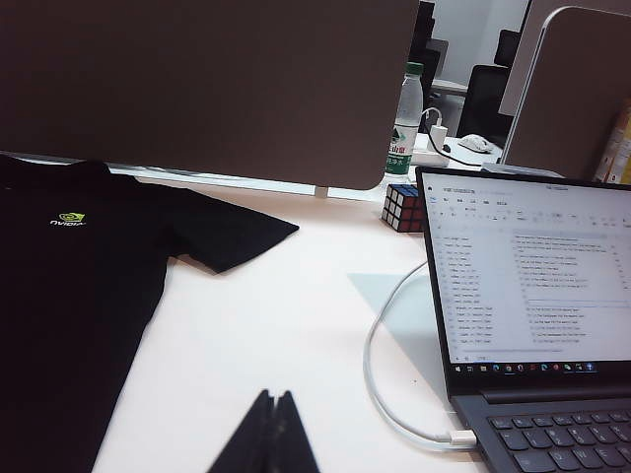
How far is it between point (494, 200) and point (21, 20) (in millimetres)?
662

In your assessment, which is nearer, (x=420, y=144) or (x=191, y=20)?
(x=191, y=20)

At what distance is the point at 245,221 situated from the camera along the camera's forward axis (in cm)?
64.0

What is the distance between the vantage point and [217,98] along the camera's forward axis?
0.684m

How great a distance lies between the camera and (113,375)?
0.340m

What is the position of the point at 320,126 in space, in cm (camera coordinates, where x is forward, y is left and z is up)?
(71.7, 0.0, 17.4)

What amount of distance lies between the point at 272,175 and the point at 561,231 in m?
0.456

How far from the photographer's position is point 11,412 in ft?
0.968

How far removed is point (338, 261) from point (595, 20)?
0.546 meters

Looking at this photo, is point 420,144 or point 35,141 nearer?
point 35,141

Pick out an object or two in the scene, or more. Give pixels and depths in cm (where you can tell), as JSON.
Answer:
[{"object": "multicoloured puzzle cube", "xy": [402, 208], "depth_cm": 67.2}, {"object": "open grey laptop", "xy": [528, 305], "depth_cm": 39.9}, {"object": "white cable", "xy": [368, 363]}, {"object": "clear plastic water bottle", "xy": [402, 120]}]

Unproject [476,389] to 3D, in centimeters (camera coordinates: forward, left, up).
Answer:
(36.6, -12.6, -12.6)

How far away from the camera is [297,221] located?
2.204 feet

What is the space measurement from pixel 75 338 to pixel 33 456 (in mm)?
114

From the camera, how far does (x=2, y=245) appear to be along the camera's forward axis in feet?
1.562

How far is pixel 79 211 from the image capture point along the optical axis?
58.2 cm

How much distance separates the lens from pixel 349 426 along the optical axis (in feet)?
1.090
